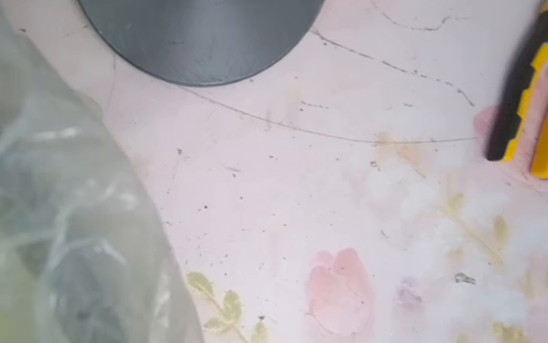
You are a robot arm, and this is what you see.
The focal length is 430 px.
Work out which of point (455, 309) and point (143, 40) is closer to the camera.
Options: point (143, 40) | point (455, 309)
point (143, 40)
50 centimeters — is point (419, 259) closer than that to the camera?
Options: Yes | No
Yes
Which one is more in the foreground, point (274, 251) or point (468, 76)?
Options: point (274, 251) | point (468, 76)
point (274, 251)
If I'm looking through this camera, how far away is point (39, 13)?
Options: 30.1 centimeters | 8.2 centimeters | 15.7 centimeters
30.1 centimeters
